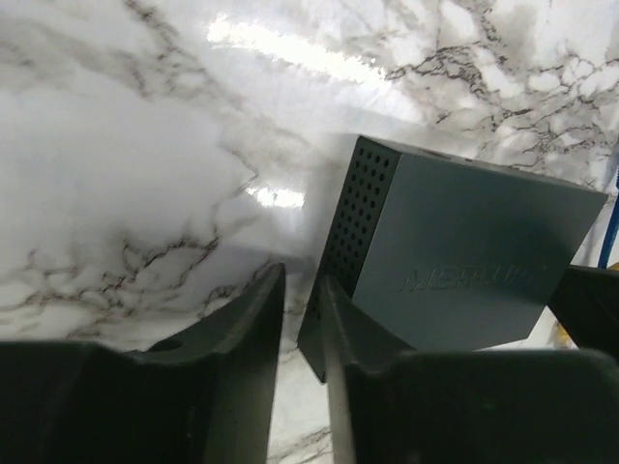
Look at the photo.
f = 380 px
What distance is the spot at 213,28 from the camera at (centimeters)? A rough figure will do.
It's 10 cm away.
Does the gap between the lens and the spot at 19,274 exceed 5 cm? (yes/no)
yes
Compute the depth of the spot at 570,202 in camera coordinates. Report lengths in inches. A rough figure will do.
Close to 7 in.
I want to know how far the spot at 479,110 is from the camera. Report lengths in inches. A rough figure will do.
Roughly 7 in.
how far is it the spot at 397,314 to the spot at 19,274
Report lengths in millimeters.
roughly 136 mm
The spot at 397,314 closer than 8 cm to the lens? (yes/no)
no
